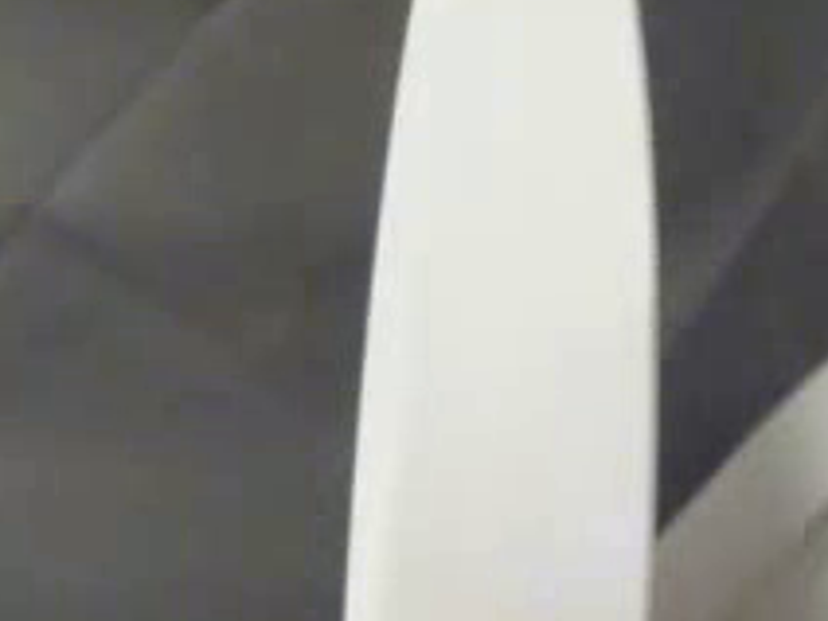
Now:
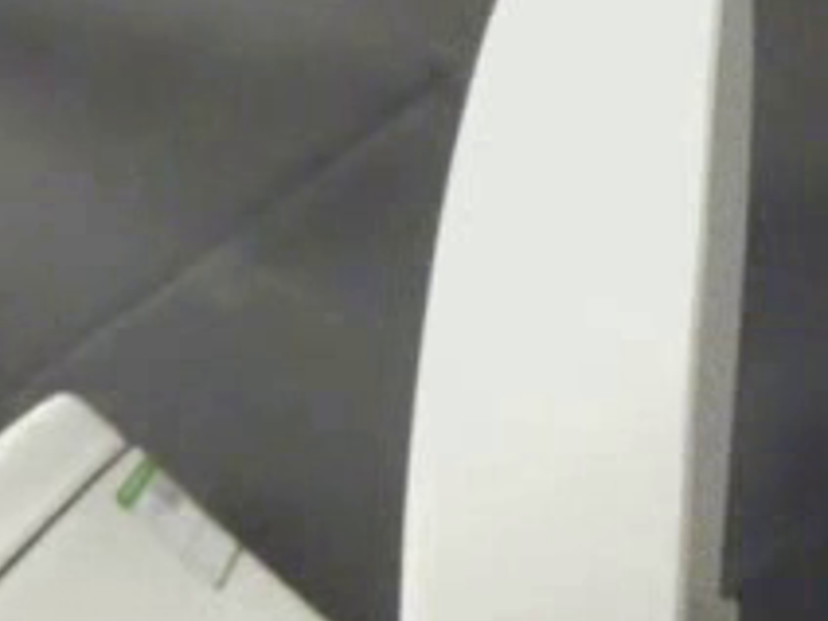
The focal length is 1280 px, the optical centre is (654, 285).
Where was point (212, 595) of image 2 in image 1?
out of view
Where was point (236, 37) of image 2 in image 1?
out of view
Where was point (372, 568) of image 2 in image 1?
out of view
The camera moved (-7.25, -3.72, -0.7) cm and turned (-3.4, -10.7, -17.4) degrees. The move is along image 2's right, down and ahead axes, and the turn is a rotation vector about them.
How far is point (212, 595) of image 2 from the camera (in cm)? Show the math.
Match in image 1: out of view, so can't triangulate
Depth by eye ≈ 52.8 cm
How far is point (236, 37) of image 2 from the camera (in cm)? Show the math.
Match in image 1: out of view, so can't triangulate
Depth by eye ≈ 66.1 cm
